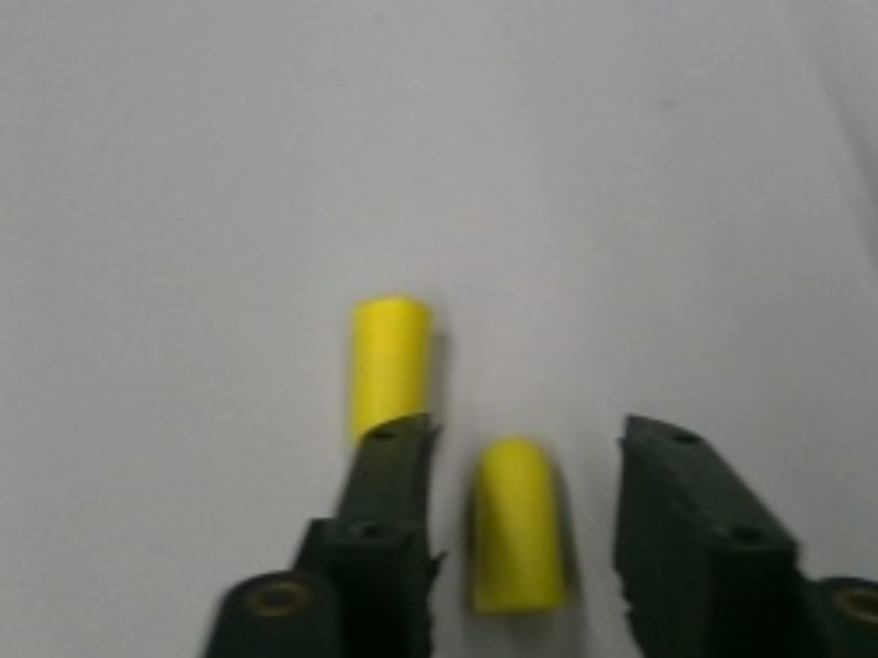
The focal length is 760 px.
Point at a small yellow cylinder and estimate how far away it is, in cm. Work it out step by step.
Pixel: (393, 320)
Opposite edges: (356, 368), (429, 370)
Apparent size = √((429 - 356)² + (370 - 368)²) = 73 px
Real size ≈ 1.1 cm
Depth = focal length × real size / apparent size = 760 × 1.1 / 73 = 11.5 cm
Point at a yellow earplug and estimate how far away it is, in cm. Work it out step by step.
Pixel: (515, 505)
Opposite edges: (517, 439), (517, 610)
Apparent size = 610 - 439 = 171 px
Real size ≈ 2.4 cm
Depth = focal length × real size / apparent size = 760 × 2.4 / 171 = 10.7 cm
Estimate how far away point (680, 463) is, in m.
0.08
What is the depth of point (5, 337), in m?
0.13
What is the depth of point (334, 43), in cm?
14.1
